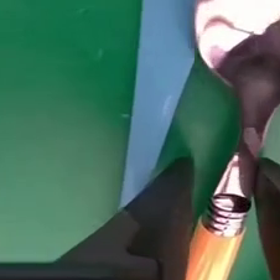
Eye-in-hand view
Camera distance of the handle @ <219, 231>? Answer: The camera is 10.3 centimeters from the handle @ <219, 231>.
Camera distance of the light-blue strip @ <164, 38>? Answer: The camera is 8.6 centimeters from the light-blue strip @ <164, 38>.
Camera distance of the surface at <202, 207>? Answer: The camera is 11.0 centimeters from the surface at <202, 207>.
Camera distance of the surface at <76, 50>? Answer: The camera is 9.1 centimeters from the surface at <76, 50>.
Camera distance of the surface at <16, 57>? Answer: The camera is 9.2 centimeters from the surface at <16, 57>.
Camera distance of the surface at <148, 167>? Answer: The camera is 10.7 centimeters from the surface at <148, 167>.
